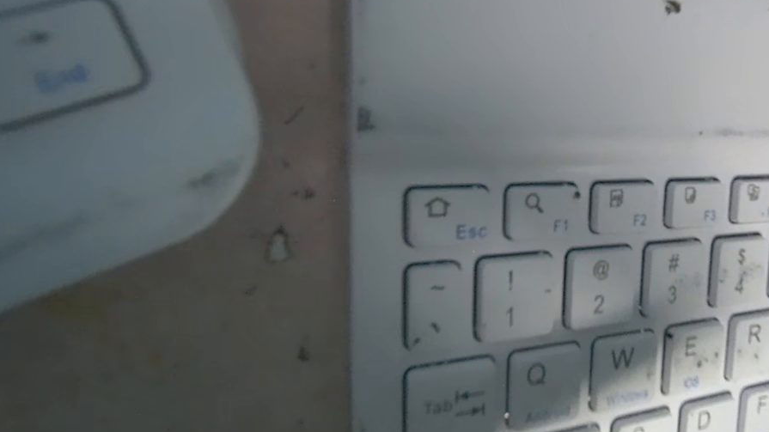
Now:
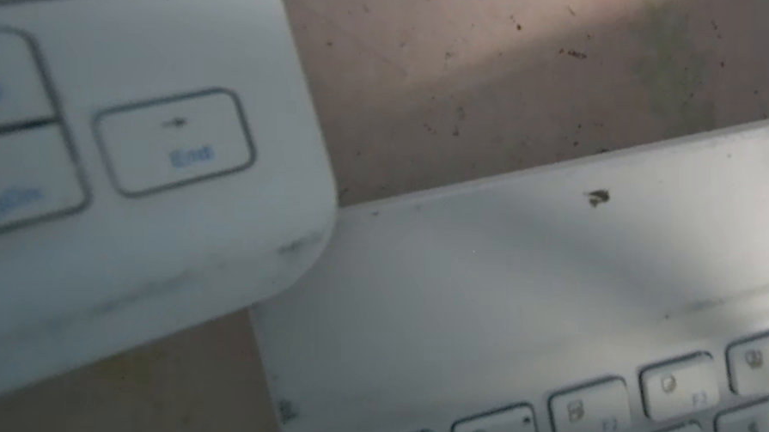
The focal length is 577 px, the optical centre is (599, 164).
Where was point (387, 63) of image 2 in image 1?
out of view
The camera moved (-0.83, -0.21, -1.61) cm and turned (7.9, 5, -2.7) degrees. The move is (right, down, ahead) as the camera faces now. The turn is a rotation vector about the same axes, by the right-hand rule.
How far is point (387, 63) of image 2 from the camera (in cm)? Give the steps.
Match in image 1: out of view, so can't triangulate
Estimated depth ≈ 9.9 cm
